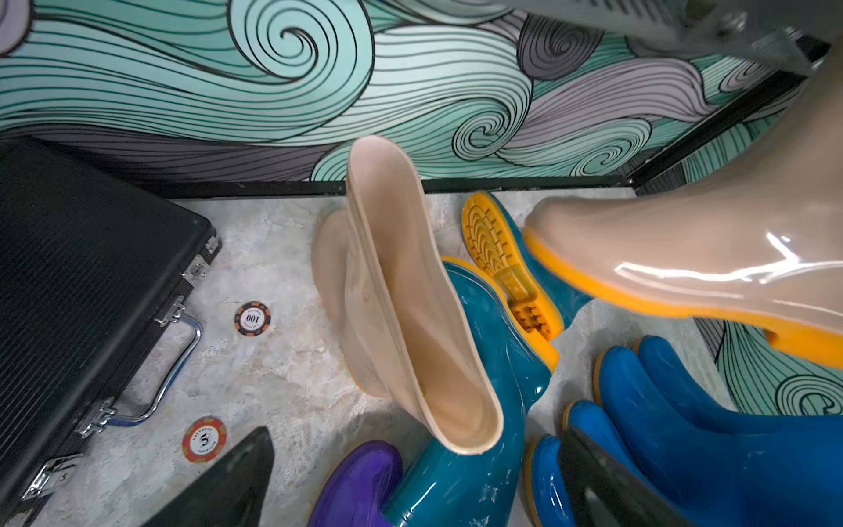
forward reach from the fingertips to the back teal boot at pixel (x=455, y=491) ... 0.12 meters
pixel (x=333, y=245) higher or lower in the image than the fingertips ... Higher
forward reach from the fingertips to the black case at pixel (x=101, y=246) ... 0.22 meters
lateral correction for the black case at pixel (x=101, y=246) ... Left
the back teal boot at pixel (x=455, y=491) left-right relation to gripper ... Right
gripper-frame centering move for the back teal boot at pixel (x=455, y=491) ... Right: 0.04 meters, down: 0.25 meters
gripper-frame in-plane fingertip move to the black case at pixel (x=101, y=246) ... Left: 0.32 meters, down: 0.03 meters
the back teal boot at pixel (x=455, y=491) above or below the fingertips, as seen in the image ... Below
